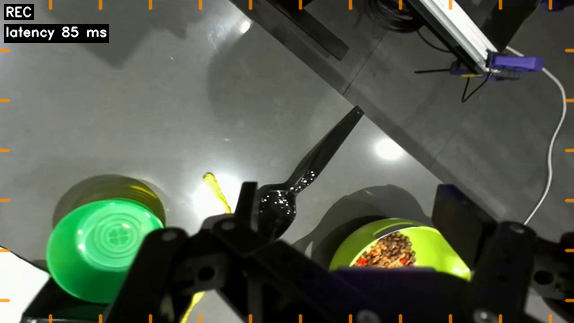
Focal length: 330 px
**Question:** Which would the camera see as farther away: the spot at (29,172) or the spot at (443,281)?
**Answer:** the spot at (29,172)

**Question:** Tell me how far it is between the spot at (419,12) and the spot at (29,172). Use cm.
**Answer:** 60.5 centimetres

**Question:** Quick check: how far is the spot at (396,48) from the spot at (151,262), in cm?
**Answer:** 164.3 centimetres

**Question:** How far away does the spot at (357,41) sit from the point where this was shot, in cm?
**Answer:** 146.9 centimetres

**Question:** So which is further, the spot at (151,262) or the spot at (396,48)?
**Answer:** the spot at (396,48)

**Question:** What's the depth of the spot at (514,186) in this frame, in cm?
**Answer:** 194.1 centimetres

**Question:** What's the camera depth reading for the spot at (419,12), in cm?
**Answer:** 56.0 centimetres

